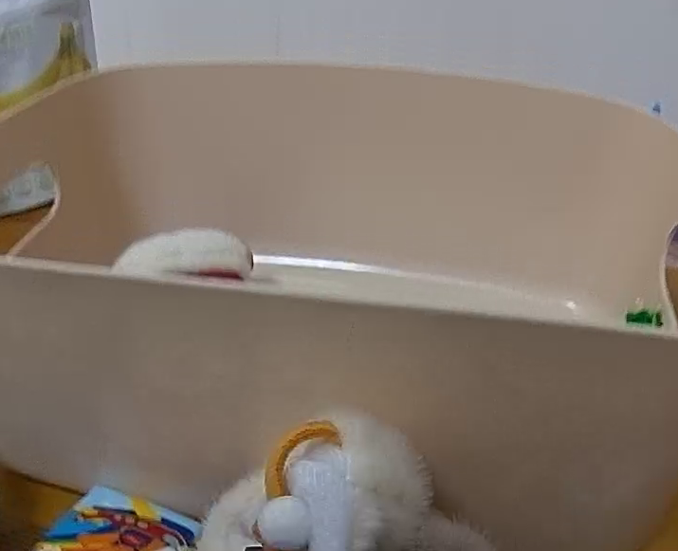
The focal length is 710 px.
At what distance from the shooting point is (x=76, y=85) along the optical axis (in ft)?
1.10

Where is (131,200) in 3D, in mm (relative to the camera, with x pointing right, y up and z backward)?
(-114, 44, -381)

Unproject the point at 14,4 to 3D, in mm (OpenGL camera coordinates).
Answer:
(-217, 197, -430)

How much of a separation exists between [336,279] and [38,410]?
19.3 cm

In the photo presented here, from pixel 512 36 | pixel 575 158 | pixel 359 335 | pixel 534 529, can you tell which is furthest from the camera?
pixel 512 36

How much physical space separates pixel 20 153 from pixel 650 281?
0.29 meters

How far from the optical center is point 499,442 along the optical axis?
7.11 inches

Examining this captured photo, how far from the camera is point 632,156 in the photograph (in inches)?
12.26

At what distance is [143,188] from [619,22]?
0.41 m

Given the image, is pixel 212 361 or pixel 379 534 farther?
pixel 212 361

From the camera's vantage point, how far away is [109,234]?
37.4 centimetres

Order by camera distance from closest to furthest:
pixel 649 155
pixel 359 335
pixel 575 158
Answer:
pixel 359 335
pixel 649 155
pixel 575 158

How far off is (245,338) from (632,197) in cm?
22.2

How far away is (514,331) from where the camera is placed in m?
0.16

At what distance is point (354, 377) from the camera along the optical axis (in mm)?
174

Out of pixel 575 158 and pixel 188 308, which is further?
pixel 575 158

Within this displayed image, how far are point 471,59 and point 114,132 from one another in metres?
0.34

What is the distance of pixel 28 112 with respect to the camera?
12.04 inches

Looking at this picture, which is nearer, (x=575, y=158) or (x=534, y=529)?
(x=534, y=529)

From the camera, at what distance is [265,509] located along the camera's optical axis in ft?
0.41

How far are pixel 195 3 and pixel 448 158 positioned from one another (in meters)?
0.37

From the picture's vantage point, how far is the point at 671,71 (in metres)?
0.54

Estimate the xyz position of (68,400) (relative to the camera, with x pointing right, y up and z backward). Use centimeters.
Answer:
(-8.5, -3.7, -20.9)
